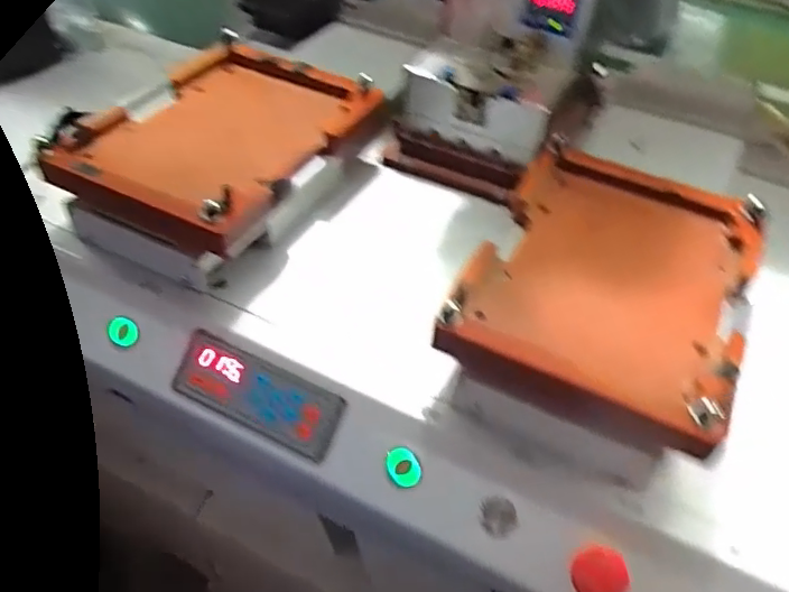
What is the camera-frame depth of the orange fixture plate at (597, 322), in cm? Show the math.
Edge pixels: (456, 278), (742, 362)
True size parallel to the image plane ≈ 18.8 cm
Apparent size = √((742 − 456)² + (362 − 278)²) = 298 px
Focal length ≈ 660 px
Distance from the camera = focal length × true size ÷ apparent size = 660 × 18.8 ÷ 298 = 41.6 cm
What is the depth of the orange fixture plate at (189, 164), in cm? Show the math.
Edge pixels: (37, 161), (384, 99)
True size parallel to the image plane ≈ 27.2 cm
Apparent size = √((384 − 37)² + (161 − 99)²) = 352 px
Distance from the camera = focal length × true size ÷ apparent size = 660 × 27.2 ÷ 352 = 51.0 cm
